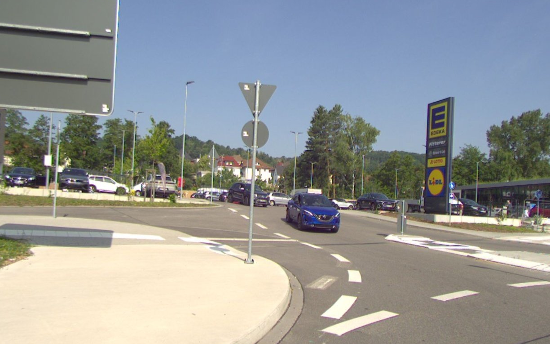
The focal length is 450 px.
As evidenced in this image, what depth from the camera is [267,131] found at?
9.69 m

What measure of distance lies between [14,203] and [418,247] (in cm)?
1889

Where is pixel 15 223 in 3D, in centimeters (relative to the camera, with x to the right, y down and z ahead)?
(-775, 147, 1277)

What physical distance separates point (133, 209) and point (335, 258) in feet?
45.6

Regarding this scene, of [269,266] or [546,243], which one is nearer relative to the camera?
[269,266]

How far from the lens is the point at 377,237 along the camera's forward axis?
19.4 meters

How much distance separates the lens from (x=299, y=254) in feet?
40.6

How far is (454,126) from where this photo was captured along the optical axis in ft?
104

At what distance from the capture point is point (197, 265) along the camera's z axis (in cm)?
854

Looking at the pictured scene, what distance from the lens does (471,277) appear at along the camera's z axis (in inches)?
391

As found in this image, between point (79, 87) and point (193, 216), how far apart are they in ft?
46.8

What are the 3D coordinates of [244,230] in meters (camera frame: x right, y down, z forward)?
(-1.26, 2.38, 18.53)

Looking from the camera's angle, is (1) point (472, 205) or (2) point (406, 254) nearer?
(2) point (406, 254)

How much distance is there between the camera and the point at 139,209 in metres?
22.8

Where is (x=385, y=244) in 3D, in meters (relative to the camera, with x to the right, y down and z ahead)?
(4.06, 2.58, 16.63)

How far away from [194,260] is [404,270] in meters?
4.86

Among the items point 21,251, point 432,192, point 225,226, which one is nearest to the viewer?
point 21,251

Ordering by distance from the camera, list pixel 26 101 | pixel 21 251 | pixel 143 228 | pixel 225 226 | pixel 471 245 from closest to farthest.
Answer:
pixel 26 101, pixel 21 251, pixel 143 228, pixel 471 245, pixel 225 226

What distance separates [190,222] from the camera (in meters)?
19.6

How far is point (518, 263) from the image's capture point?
12.8 m

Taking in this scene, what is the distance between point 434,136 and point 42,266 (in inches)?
1200

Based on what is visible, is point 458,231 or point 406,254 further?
point 458,231

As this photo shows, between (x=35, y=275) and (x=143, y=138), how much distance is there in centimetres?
2000
